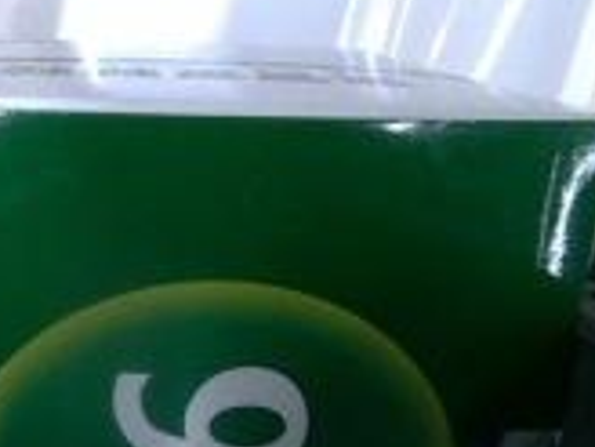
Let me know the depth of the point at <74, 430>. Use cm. Estimated at 7.5 cm.
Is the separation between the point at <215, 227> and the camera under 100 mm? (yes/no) yes
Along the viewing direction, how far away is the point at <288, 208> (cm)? Approximately 7.5 cm.
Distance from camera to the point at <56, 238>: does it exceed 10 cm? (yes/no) no
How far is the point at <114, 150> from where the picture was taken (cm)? The depth is 7.0 cm.
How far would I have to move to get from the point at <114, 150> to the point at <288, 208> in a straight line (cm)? Looks like 1.7 cm.
